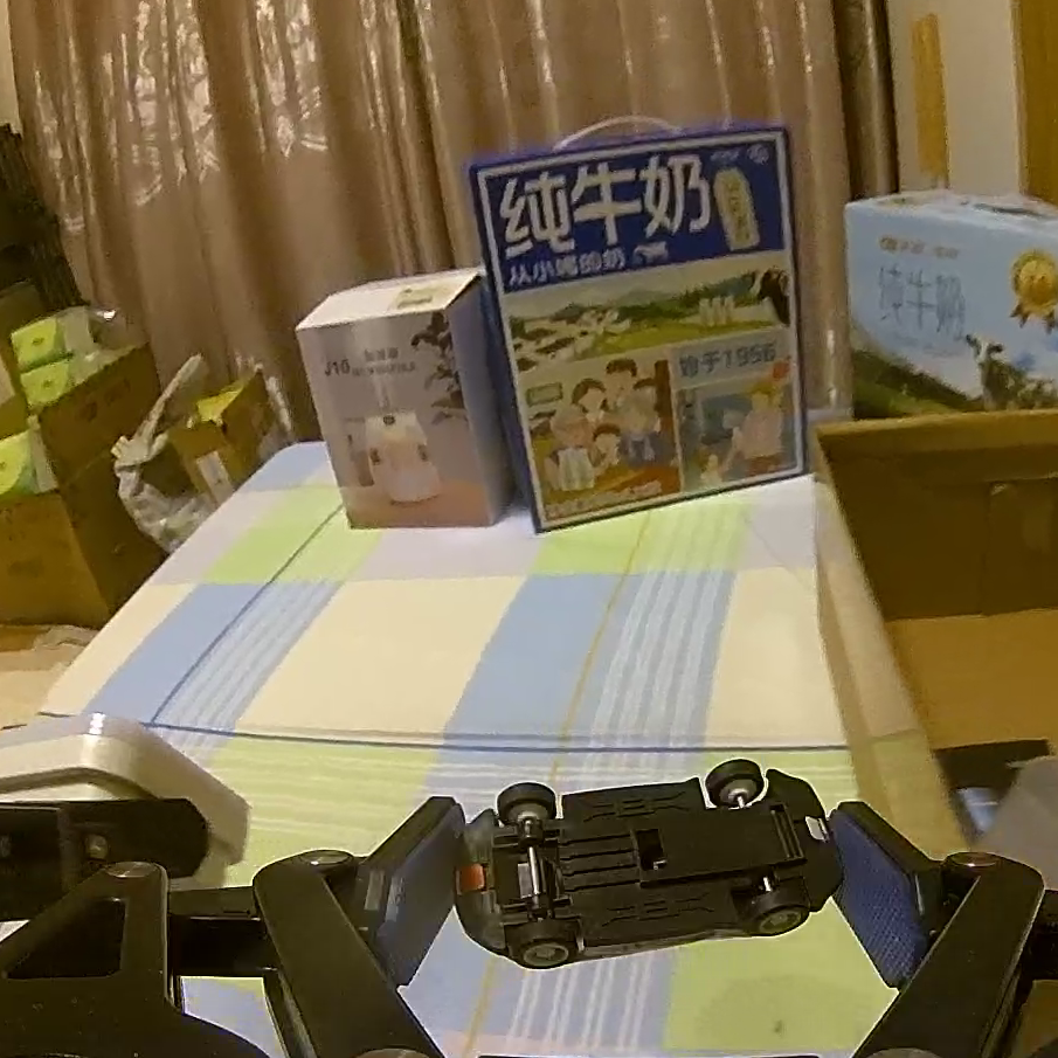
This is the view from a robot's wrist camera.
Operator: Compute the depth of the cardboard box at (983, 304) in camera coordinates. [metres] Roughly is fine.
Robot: 0.59 metres
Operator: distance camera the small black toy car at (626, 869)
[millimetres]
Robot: 125 millimetres
